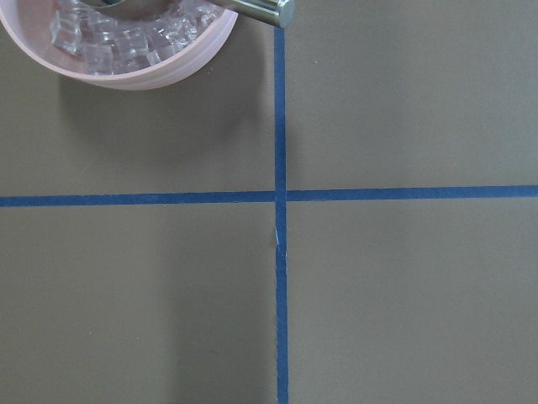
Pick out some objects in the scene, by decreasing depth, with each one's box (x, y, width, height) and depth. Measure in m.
- clear ice cube: [87, 12, 31, 20], 0.336 m
- clear ice cube: [50, 10, 32, 45], 0.333 m
- clear ice cube: [82, 45, 31, 30], 0.330 m
- clear ice cube: [114, 28, 35, 33], 0.328 m
- clear ice cube: [145, 26, 26, 24], 0.320 m
- clear ice cube: [146, 50, 15, 16], 0.318 m
- pink plastic bowl: [0, 0, 237, 90], 0.313 m

